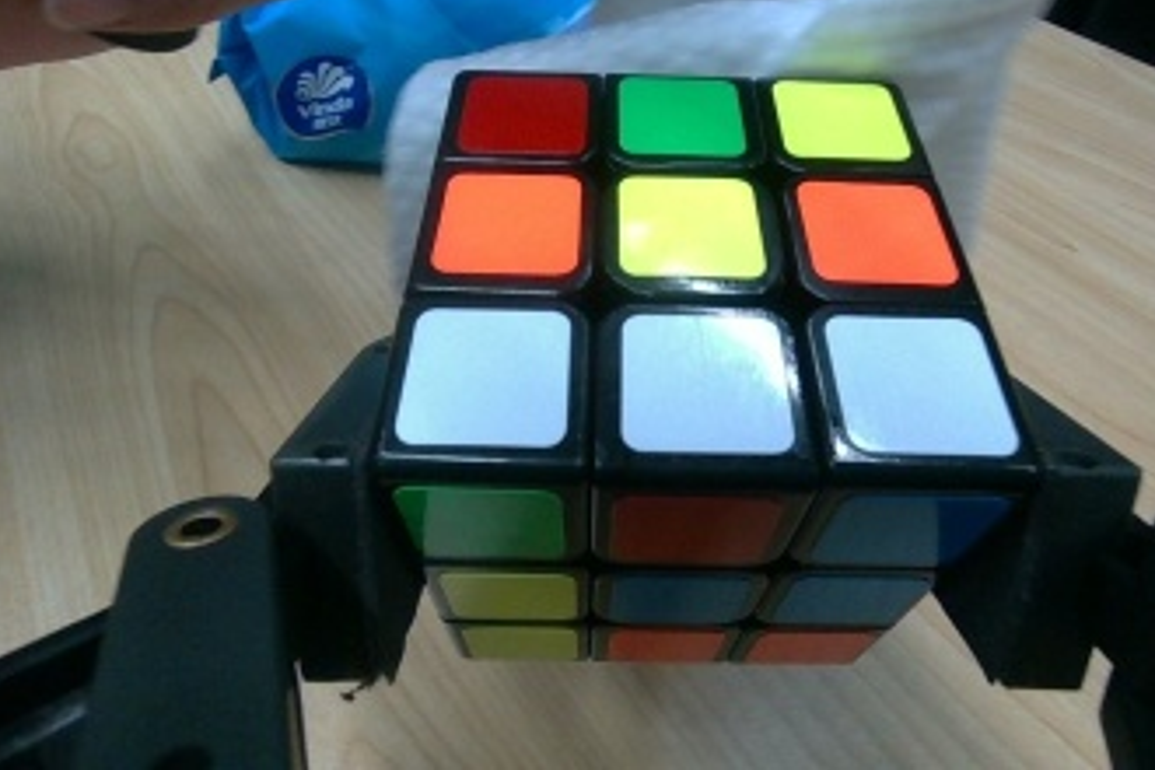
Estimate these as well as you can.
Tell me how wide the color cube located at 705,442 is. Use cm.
5.8 cm
